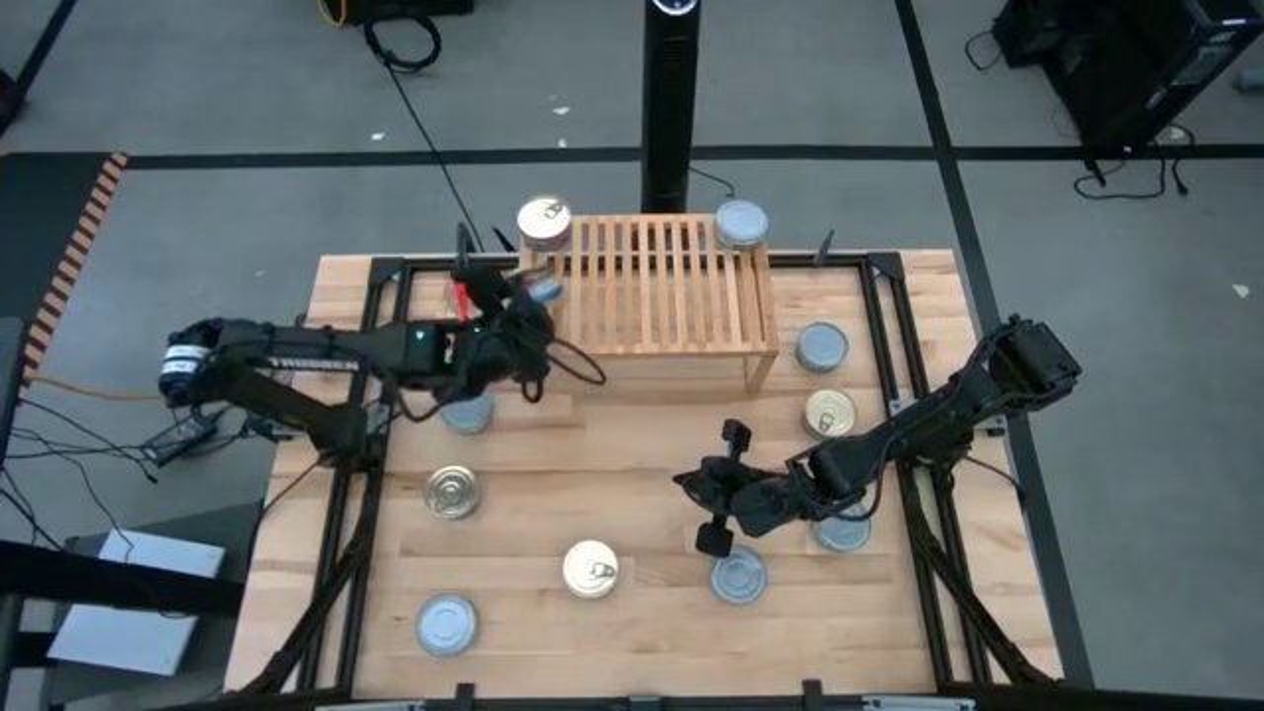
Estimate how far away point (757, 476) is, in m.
0.817
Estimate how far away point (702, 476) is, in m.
0.806
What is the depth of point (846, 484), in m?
0.742
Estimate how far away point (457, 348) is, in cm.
71.4
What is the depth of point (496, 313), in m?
0.811
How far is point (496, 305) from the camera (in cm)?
82.6
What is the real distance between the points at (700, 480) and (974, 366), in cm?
34.4
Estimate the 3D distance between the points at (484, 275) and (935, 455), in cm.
67.7
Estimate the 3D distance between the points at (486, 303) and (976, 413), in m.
0.586
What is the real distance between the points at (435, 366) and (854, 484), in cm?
49.9
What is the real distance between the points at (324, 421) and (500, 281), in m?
0.329
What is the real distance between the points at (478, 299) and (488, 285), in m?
0.044
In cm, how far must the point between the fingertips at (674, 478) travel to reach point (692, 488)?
4.4
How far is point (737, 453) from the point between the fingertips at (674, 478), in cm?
10.6
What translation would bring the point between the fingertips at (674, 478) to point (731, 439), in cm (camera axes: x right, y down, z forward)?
7.4, -6.6, -5.9
